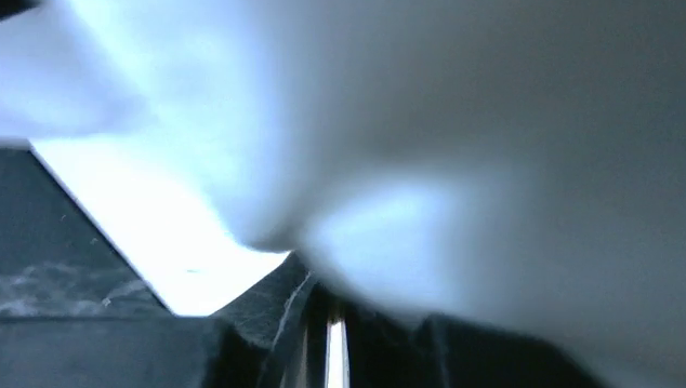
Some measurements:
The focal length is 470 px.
Q: In terms of distance from the camera, does pixel (160,362) exceed pixel (79,162)? Write 1 for yes and 0 for no.
A: 0
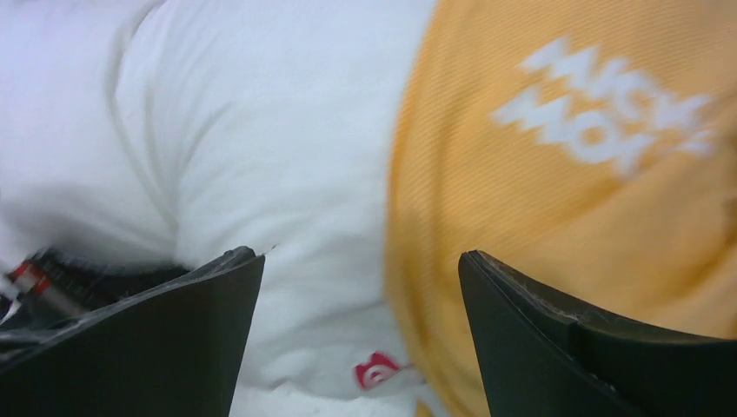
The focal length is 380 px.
Q: In terms of distance from the camera, does pixel (733,299) exceed pixel (221,265)? Write 1 for yes and 0 for no.
A: 1
